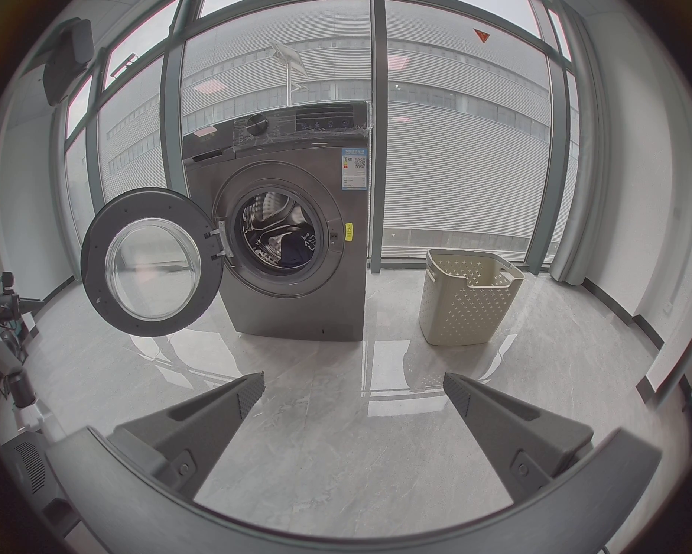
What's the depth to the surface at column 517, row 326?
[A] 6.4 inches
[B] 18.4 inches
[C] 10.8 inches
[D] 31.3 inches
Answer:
D
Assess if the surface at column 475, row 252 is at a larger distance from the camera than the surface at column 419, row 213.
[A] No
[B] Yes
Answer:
A
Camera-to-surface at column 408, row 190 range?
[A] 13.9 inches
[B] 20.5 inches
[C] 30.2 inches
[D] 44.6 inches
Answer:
D
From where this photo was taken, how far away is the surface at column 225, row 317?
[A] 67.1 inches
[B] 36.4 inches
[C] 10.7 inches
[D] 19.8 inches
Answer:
B
